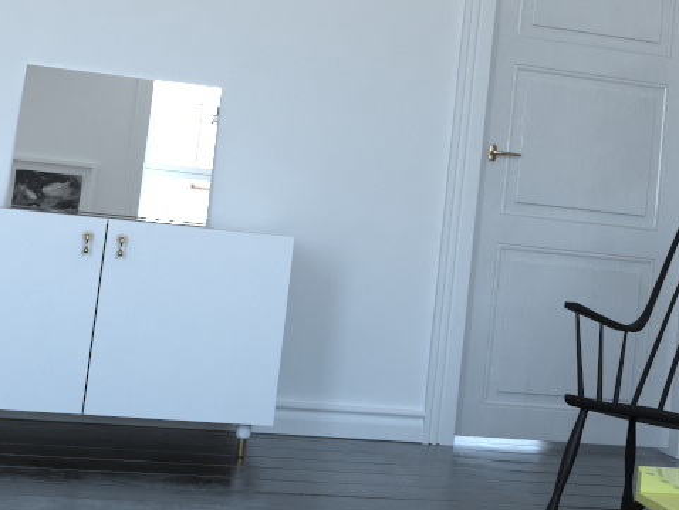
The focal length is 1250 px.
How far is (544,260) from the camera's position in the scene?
4995mm

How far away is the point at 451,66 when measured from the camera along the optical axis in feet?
15.8

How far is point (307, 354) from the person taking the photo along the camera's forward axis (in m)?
4.78

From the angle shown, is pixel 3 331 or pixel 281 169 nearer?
pixel 3 331

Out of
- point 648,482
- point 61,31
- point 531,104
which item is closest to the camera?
point 648,482

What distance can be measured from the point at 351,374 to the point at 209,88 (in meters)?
1.19

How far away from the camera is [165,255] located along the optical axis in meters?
4.11

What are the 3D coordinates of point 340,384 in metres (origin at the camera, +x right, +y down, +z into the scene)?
(0.01, 0.48, 4.80)

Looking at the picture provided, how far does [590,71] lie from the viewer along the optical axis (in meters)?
4.98

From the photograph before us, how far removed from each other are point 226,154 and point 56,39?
2.44 feet

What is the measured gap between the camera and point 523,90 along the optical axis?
495cm

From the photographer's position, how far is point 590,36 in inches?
196

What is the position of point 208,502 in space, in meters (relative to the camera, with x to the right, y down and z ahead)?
(-0.36, 0.67, 3.61)

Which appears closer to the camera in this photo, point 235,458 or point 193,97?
point 235,458

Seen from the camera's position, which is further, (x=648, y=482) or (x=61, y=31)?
(x=61, y=31)

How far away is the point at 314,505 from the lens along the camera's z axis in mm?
3688

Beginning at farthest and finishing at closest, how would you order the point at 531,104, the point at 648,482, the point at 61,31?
the point at 531,104 > the point at 61,31 > the point at 648,482

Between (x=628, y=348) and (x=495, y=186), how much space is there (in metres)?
0.86

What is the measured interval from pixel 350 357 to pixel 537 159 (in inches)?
42.3

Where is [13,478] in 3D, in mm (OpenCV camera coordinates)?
(-902, 608, 3683)

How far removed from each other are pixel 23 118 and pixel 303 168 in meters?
1.02

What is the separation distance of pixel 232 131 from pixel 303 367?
916 mm

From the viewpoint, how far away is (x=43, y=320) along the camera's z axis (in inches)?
159
